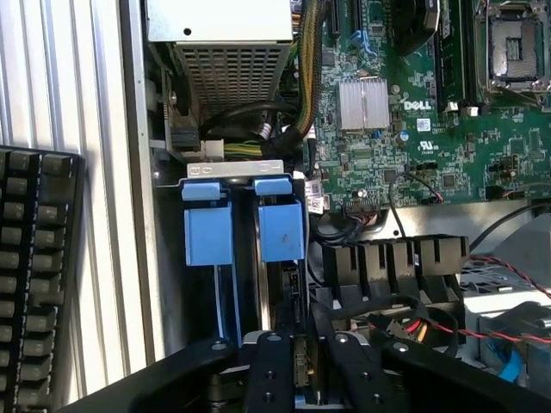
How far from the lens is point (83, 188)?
297 millimetres

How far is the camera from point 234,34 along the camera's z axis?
0.15m

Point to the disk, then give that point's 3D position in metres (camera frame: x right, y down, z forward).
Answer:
(280, 228), at (0.002, 0.009, 0.161)

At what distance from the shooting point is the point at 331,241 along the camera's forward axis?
292 millimetres

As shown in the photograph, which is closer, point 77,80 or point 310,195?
point 310,195

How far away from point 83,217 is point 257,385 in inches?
11.04

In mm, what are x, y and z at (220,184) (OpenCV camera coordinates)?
(-26, -12, 161)

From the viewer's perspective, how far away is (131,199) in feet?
1.00

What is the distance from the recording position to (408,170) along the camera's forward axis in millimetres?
311

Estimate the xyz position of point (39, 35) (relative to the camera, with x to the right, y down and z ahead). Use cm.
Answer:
(-20.8, -15.4, 29.5)

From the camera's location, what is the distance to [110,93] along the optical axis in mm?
303

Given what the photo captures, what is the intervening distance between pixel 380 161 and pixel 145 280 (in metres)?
0.24

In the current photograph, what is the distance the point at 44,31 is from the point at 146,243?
276 millimetres

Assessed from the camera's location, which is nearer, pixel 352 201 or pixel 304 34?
pixel 304 34

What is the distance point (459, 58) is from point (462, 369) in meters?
0.29

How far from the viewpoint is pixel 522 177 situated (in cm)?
32.7

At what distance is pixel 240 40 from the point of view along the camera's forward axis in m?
0.15

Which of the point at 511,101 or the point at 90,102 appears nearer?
the point at 90,102
